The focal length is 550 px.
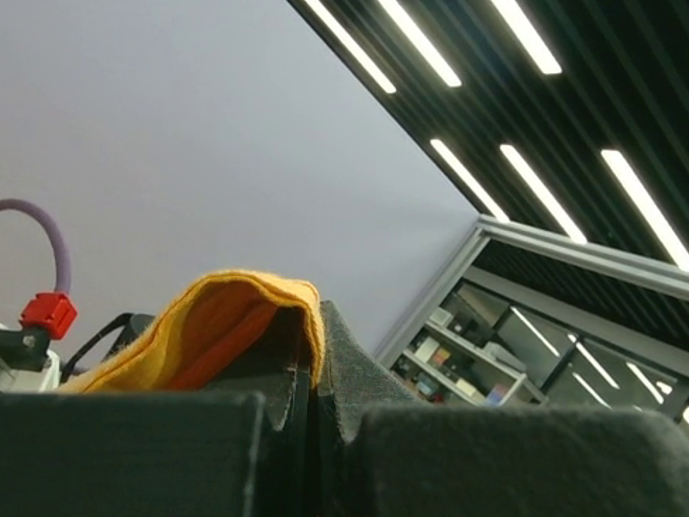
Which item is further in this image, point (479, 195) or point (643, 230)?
point (479, 195)

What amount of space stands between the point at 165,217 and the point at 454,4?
6.683 feet

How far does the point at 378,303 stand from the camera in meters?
1.018

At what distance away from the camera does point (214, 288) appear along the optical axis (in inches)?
4.12

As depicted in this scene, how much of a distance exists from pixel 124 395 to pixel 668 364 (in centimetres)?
409.5

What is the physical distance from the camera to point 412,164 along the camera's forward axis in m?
0.972

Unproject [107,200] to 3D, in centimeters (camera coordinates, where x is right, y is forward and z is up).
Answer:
(-34.1, 77.1, 8.3)

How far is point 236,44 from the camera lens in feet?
2.594

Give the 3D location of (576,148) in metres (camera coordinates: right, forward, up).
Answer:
(1.127, 2.702, 0.536)

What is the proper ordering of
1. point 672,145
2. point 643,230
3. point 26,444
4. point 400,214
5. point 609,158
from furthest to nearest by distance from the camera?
point 643,230
point 609,158
point 672,145
point 400,214
point 26,444

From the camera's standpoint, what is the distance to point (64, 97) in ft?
2.339

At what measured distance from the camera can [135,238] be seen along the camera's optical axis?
802 millimetres

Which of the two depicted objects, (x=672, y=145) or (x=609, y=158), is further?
(x=609, y=158)

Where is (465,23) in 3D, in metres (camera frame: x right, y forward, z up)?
(0.542, 2.445, 1.055)

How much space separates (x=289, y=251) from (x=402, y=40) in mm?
2347

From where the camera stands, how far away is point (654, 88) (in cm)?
204.7

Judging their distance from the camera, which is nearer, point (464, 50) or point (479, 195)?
point (464, 50)

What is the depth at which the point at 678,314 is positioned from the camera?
3474mm

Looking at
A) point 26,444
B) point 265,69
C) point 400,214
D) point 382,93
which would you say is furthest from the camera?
point 382,93

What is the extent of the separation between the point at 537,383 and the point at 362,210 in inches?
147.34

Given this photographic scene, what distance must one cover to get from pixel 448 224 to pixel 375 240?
0.156m

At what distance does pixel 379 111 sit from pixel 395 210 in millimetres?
175

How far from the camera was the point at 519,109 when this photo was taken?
2732mm
